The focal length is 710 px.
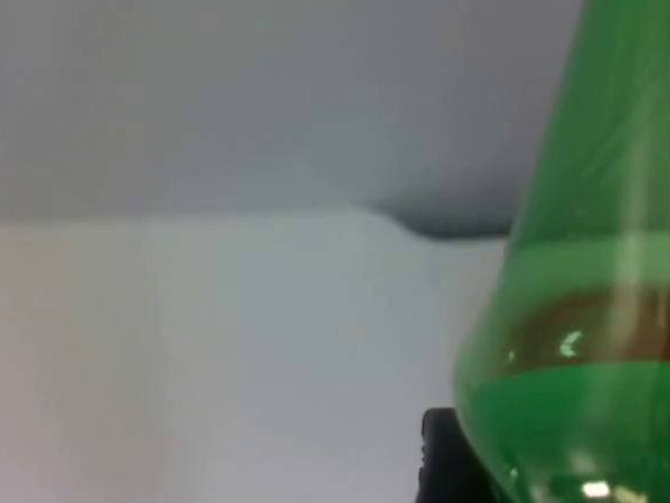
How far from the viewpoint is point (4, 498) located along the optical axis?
0.36 metres

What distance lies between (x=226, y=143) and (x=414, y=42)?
110 millimetres

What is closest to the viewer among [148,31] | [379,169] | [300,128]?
[148,31]

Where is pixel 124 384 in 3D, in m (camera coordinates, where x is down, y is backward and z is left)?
(0.075, -0.398, 0.118)

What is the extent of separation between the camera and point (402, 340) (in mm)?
441

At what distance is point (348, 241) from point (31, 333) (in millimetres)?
196

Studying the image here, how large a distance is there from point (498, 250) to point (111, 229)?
0.25 metres

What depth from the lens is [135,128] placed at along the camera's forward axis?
0.35 m

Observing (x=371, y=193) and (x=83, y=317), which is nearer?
(x=83, y=317)

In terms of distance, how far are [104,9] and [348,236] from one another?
8.71 inches

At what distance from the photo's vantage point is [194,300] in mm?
426

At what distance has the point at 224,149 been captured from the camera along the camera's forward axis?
38.5 centimetres

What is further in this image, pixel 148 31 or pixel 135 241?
pixel 135 241

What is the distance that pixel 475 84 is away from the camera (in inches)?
14.89

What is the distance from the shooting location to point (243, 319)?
426 millimetres

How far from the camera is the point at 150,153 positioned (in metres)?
0.38

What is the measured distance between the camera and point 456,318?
45.4 centimetres

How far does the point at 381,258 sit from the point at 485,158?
3.56 inches

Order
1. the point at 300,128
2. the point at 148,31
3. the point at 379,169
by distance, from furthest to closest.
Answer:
1. the point at 379,169
2. the point at 300,128
3. the point at 148,31

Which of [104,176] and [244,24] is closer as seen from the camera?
[244,24]

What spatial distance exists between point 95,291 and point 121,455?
96 millimetres

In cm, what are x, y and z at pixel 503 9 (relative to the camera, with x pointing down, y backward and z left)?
(-11.4, -33.9, -7.9)

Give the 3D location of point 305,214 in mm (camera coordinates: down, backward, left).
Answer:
(-24, -463, 19)
